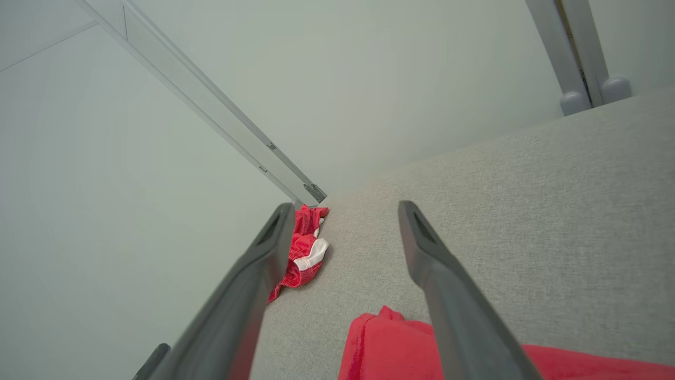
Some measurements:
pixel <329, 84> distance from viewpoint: 0.79 meters
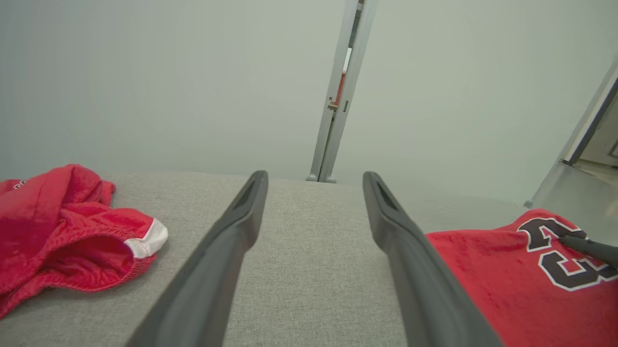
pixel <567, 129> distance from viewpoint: 0.90 meters
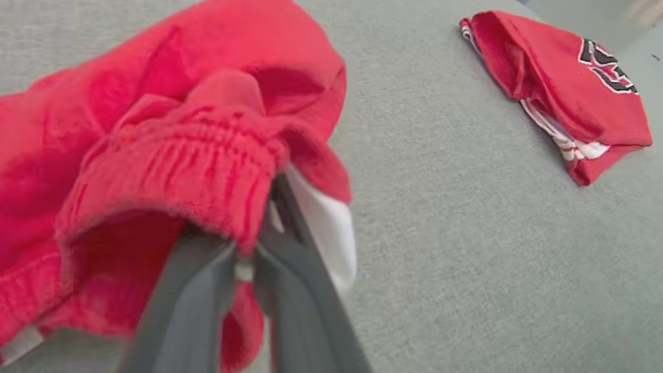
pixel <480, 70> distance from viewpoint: 0.50 meters
